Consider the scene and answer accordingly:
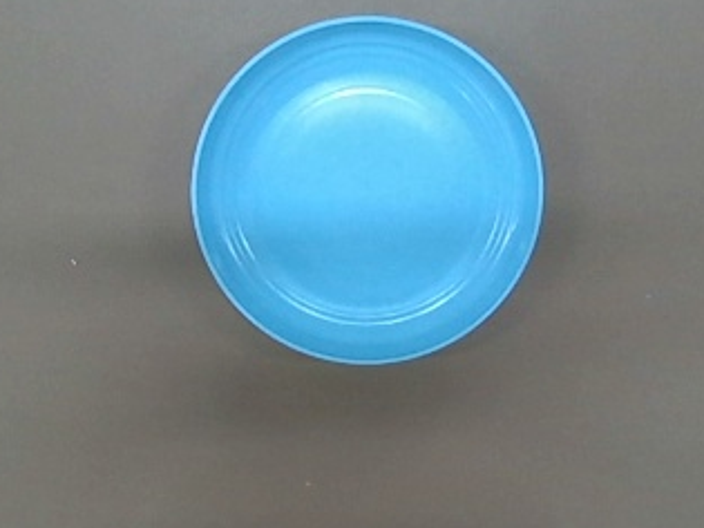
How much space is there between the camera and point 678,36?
1.613 feet

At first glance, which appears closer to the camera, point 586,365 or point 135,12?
point 135,12

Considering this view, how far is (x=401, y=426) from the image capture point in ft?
1.780

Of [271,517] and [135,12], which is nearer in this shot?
[135,12]

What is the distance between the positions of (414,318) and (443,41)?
159 millimetres

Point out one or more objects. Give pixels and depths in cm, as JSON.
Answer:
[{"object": "blue plate", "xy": [369, 50], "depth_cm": 48.0}]

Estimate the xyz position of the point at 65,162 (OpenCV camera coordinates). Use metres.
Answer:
(-0.168, -0.060, 0.502)

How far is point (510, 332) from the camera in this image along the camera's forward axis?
530 mm

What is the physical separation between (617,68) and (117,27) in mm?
284

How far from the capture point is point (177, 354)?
53.0cm

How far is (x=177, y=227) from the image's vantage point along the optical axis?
512 millimetres

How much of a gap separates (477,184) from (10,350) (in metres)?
0.301

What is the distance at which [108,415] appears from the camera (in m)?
0.539

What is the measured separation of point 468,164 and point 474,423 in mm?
163

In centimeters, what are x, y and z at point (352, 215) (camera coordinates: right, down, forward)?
(0.0, -2.8, 50.5)

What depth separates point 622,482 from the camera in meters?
0.553

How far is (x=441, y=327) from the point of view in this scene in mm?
509
